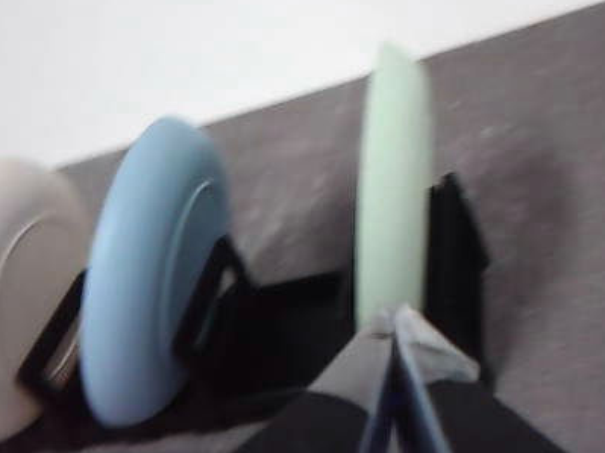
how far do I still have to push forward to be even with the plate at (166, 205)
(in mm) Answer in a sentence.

In the pointing direction, the distance still to close between the jaws and the plate at (166, 205) is 232 mm.

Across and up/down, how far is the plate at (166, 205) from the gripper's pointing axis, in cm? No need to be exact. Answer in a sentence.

Aligning the claw with the plate at (166, 205) in the tool frame takes 12 cm left and 7 cm down.

